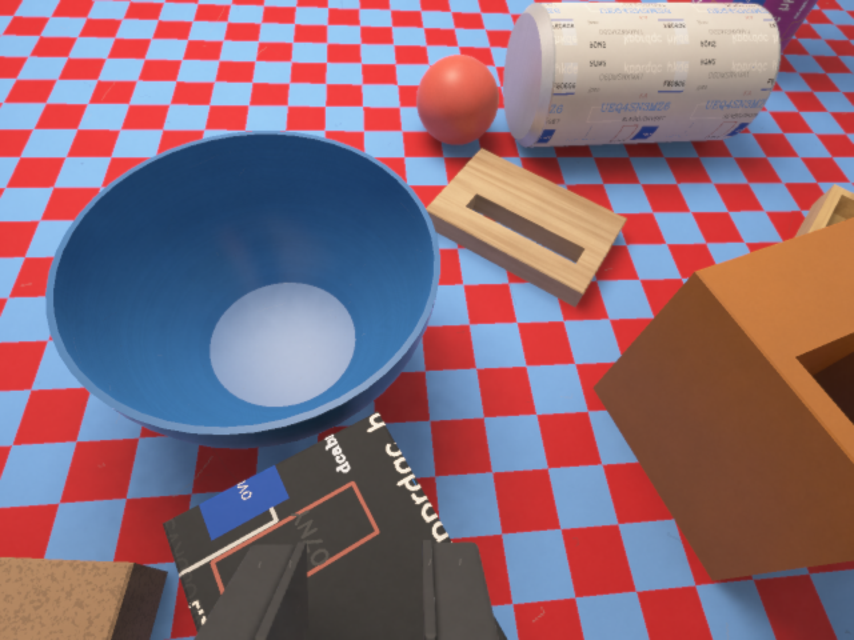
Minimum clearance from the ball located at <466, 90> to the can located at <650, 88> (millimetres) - 10 mm
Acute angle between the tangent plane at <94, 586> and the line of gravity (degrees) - 90 deg
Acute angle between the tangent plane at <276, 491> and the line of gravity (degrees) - 90 deg
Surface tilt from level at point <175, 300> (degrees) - 50 deg
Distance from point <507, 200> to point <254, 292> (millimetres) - 124 mm
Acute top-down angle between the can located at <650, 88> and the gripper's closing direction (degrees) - 8 deg
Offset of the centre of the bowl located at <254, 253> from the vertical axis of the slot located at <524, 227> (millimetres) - 119 mm
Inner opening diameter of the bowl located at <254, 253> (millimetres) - 109 mm
